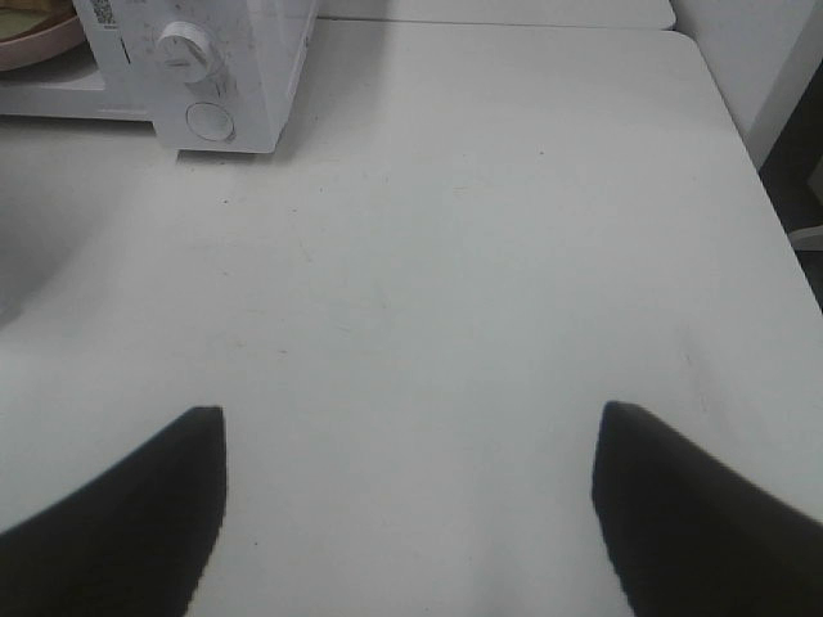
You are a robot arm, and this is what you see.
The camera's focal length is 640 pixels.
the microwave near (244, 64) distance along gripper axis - 38.5 cm
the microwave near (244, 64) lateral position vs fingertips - left by 11.0 cm
